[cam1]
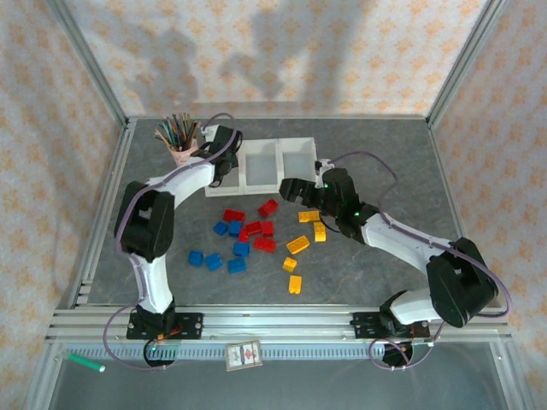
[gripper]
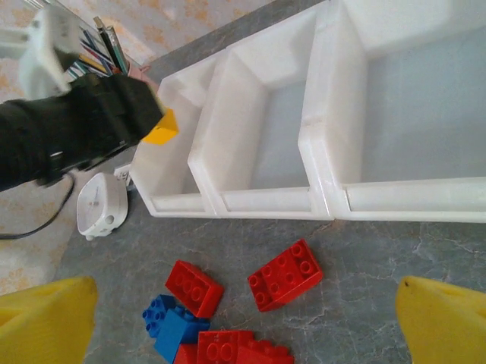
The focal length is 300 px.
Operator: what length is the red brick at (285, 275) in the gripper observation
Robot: 6.1 centimeters
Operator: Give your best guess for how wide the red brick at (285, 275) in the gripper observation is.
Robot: 3.6 centimeters
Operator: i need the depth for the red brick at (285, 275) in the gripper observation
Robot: 23.9 centimeters
